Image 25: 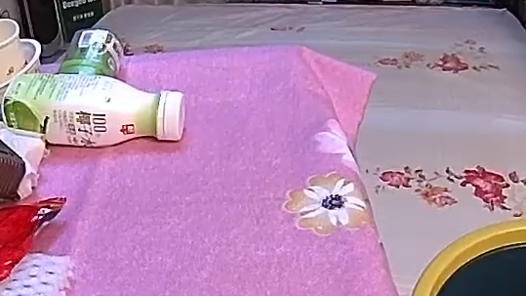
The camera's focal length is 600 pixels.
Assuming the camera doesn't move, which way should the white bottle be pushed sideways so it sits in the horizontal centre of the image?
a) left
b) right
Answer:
b
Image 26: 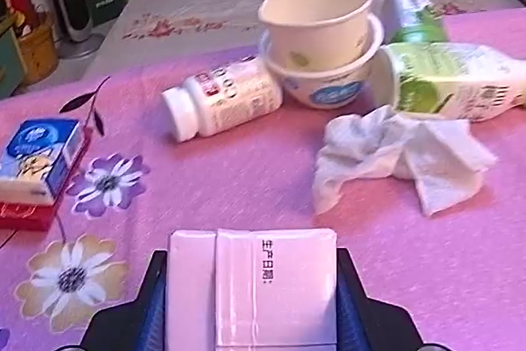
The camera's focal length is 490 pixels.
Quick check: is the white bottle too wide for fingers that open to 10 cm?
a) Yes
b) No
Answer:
b
